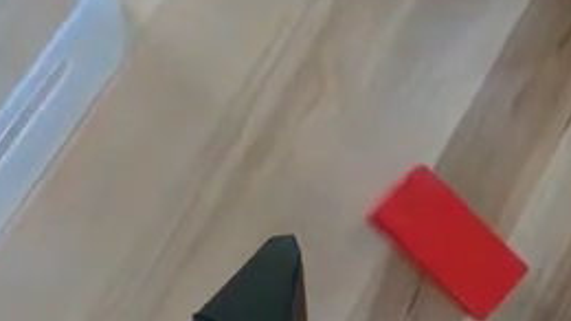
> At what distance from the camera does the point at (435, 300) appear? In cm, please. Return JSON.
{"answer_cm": 29.9}
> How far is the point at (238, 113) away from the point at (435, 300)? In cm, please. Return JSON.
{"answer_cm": 11.5}
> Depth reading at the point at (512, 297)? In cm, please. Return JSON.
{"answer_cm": 29.7}
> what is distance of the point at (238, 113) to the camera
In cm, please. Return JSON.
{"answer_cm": 30.9}
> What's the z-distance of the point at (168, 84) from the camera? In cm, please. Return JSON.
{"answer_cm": 31.1}
